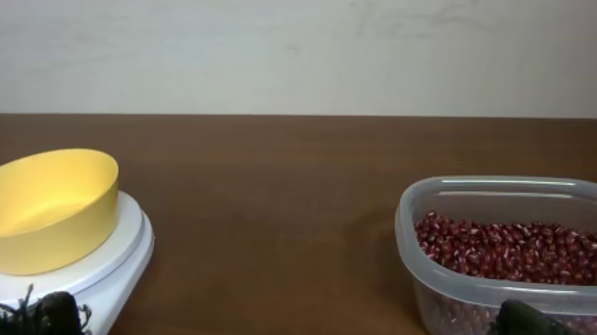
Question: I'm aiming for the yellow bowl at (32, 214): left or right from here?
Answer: Left.

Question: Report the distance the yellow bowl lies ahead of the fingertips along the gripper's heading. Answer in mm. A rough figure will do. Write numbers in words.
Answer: Two hundred forty-one millimetres.

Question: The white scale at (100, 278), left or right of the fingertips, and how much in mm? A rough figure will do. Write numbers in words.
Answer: One hundred thirty-nine millimetres to the left.

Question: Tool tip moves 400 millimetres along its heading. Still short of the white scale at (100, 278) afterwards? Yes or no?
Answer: No.

